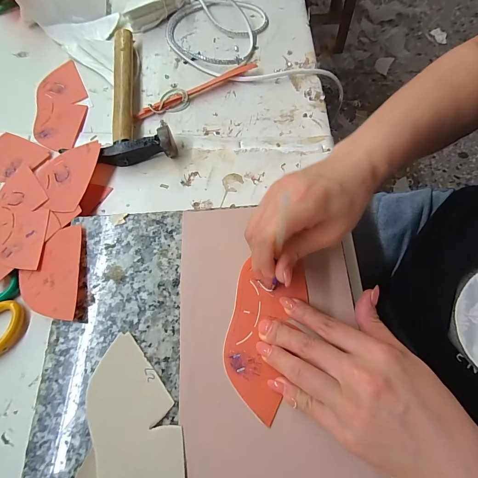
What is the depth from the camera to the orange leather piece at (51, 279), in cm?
28.1
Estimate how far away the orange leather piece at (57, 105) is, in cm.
39.5
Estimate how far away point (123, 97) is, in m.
0.362
